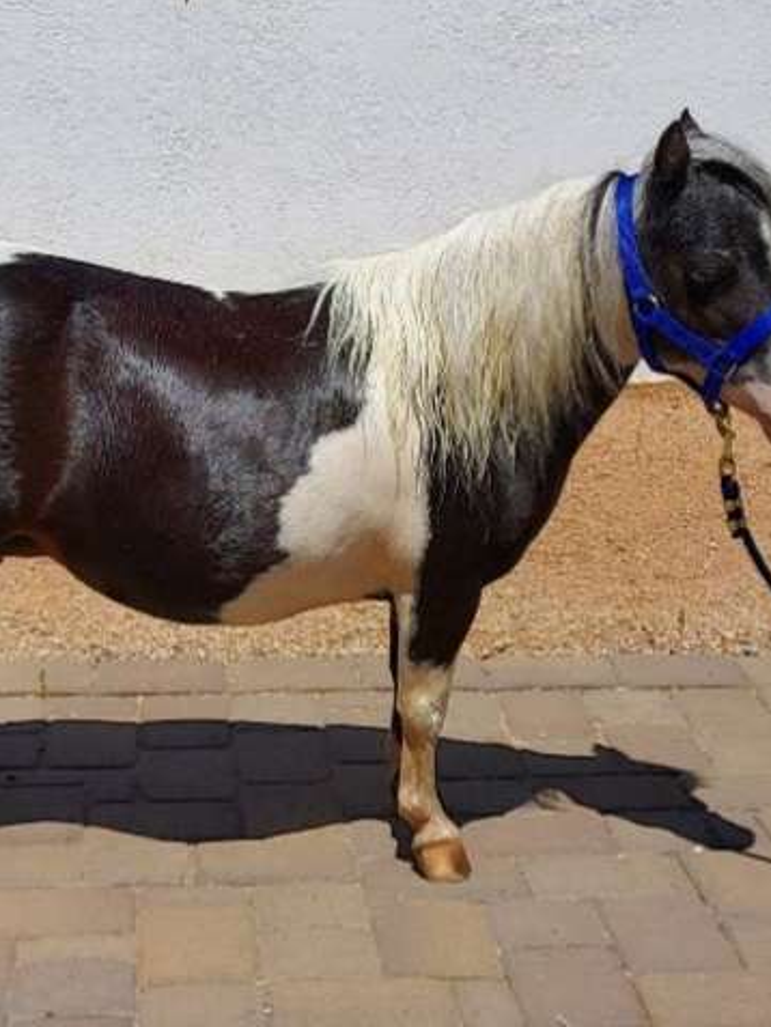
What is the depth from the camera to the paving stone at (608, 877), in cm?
395.5
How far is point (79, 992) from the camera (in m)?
3.480
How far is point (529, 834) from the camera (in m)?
4.156
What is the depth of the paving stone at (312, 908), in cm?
380.7
